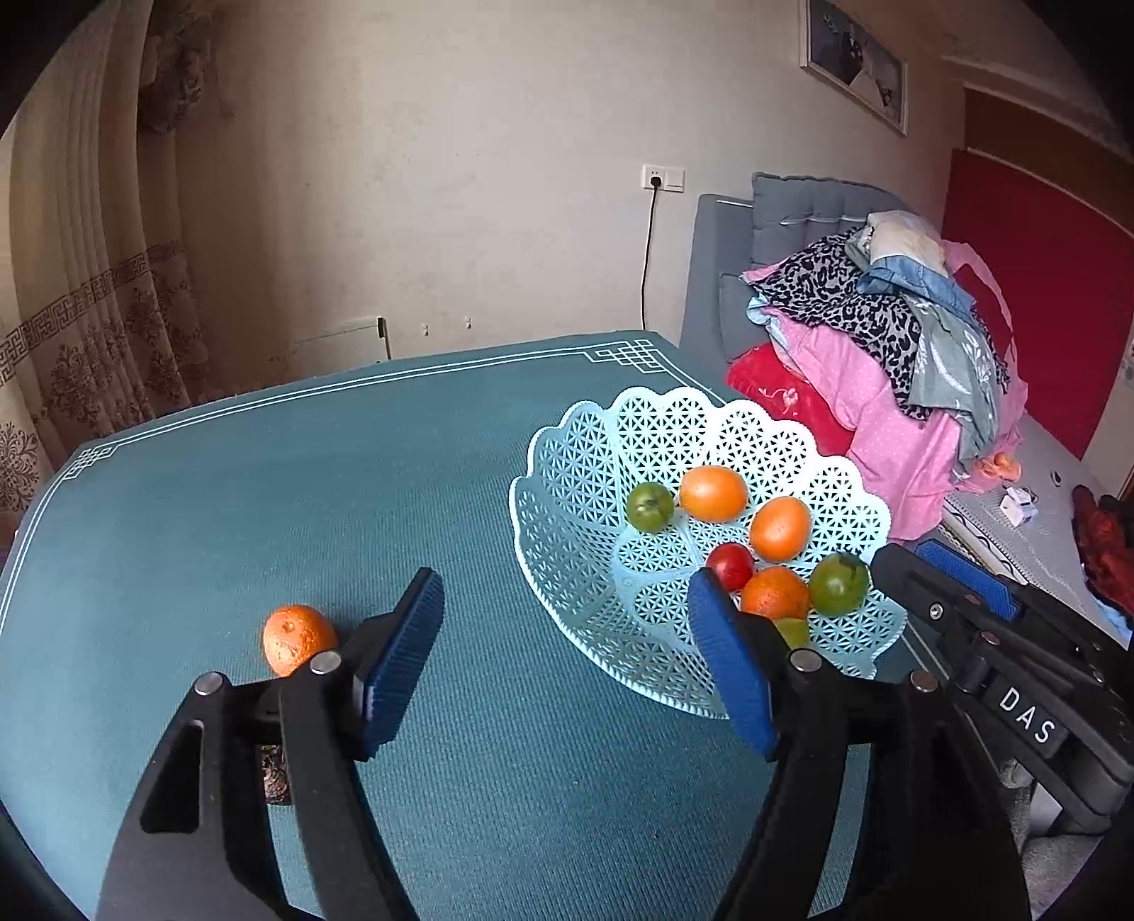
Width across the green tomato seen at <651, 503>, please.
1.1 inches

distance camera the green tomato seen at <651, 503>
9.5 inches

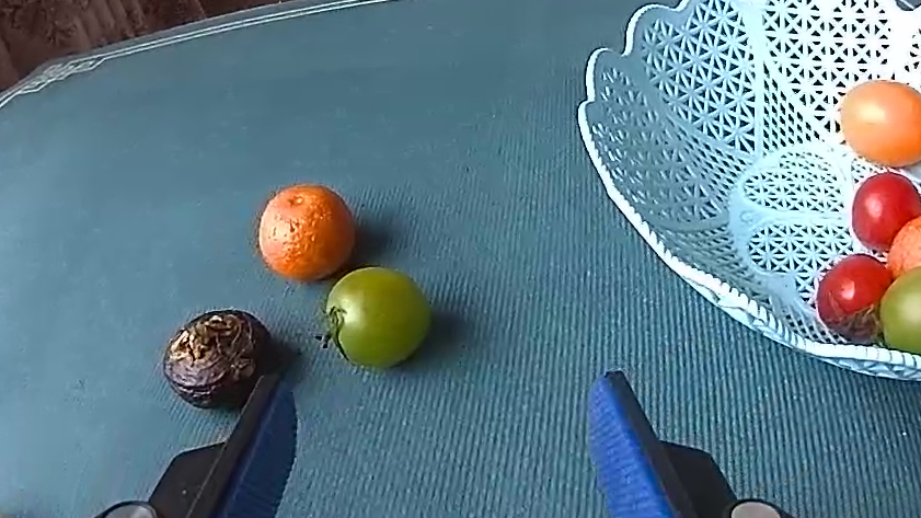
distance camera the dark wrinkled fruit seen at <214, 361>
8.8 inches

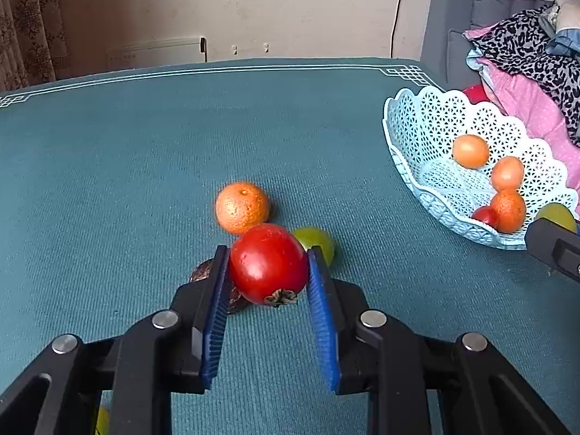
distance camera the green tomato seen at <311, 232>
8.7 inches

